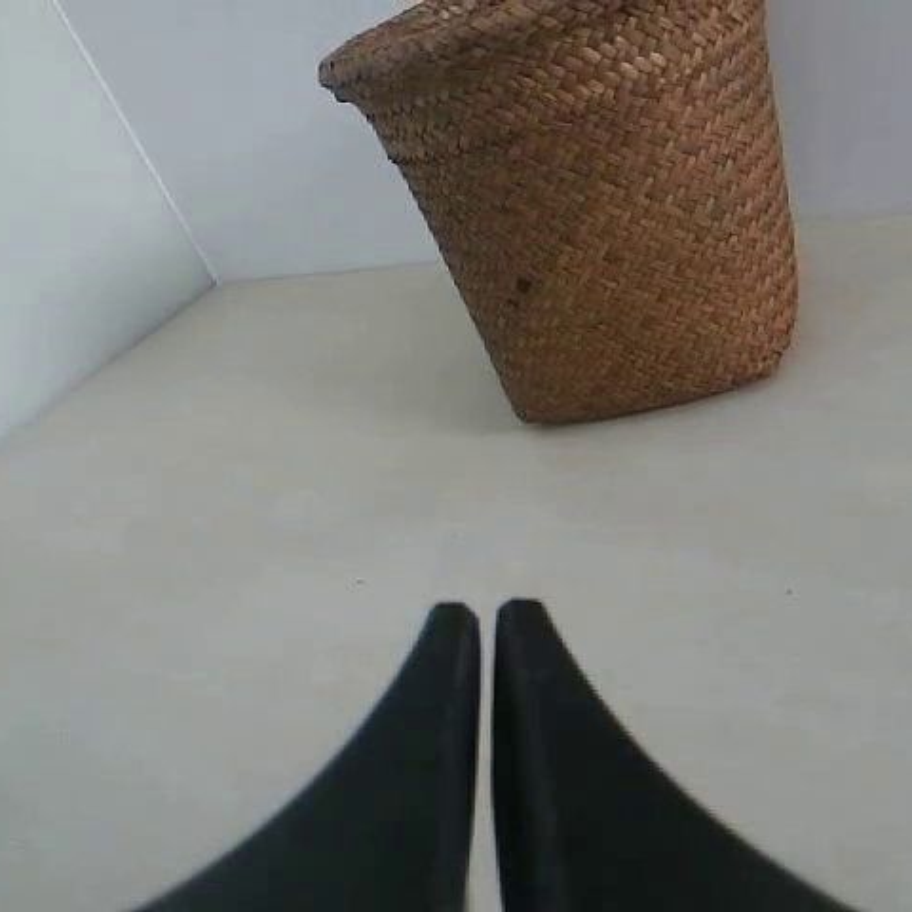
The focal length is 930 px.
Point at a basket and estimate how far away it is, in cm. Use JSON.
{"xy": [586, 151], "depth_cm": 45.5}
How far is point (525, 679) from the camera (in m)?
0.094
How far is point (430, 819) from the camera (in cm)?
7.0
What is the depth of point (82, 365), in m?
1.054
